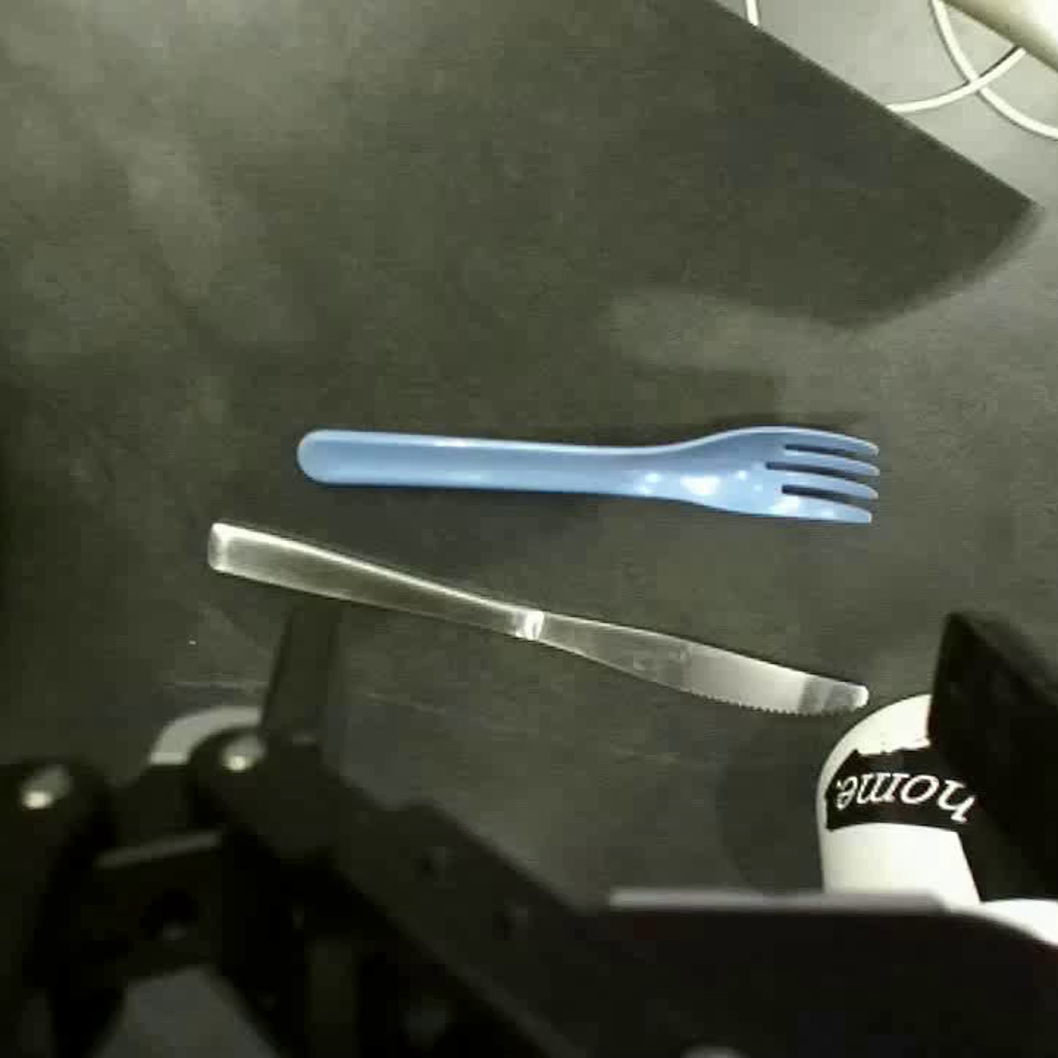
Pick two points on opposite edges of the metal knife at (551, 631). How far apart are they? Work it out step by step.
Physical span ≈ 21.7 cm
Opposite edges: (209, 543), (855, 710)
Apparent span = √((855 - 209)² + (710 - 543)²) = 667 px
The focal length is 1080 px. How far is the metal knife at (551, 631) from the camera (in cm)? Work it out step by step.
Depth = focal length · physical span / apparent span = 1080 · 21.7 / 667 = 35.1 cm
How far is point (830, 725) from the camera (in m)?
0.34
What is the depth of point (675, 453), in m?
0.31
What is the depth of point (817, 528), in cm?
31.8
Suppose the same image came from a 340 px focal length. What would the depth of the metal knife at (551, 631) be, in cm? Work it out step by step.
Depth = focal length · physical span / apparent span = 340 · 21.7 / 667 = 11.1 cm
